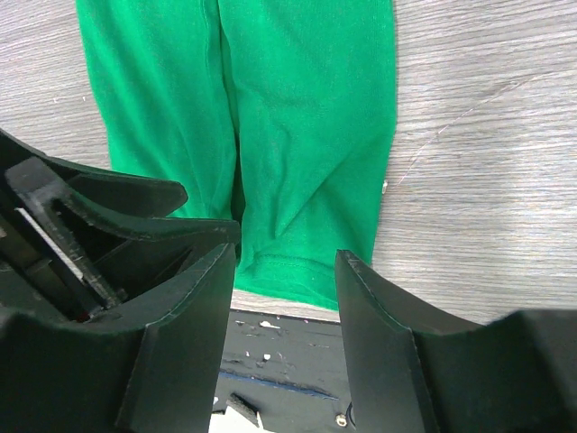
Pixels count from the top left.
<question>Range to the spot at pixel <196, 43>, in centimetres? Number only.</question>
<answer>23.2</answer>
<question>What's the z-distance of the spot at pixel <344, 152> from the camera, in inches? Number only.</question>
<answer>8.1</answer>
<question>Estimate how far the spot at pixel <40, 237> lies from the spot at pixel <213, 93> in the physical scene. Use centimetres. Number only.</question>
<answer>13.8</answer>
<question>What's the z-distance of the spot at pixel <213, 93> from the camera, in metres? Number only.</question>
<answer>0.231</answer>
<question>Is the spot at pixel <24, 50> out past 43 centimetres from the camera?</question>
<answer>no</answer>
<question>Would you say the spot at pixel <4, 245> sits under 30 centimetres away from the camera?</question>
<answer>yes</answer>
